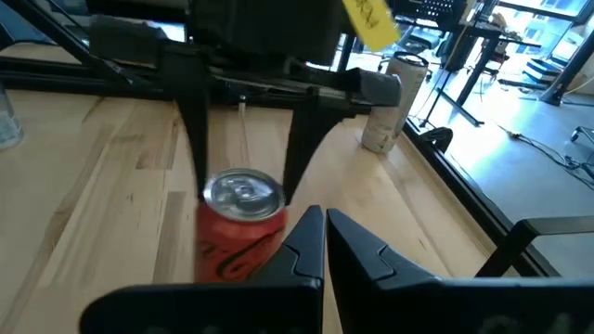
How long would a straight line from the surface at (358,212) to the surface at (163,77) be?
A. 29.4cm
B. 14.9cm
A. 29.4cm
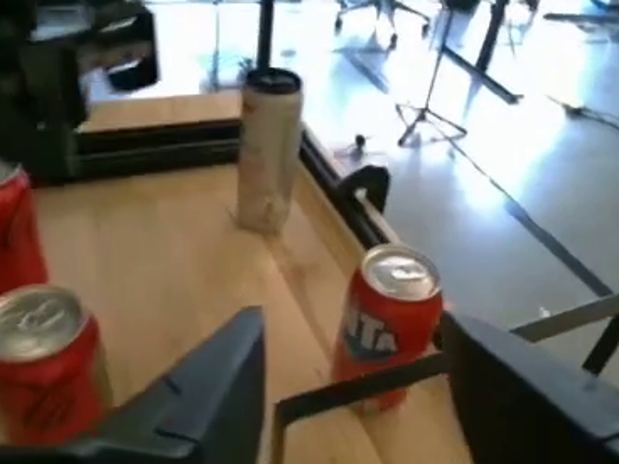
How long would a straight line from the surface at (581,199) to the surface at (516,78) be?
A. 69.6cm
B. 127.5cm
B. 127.5cm
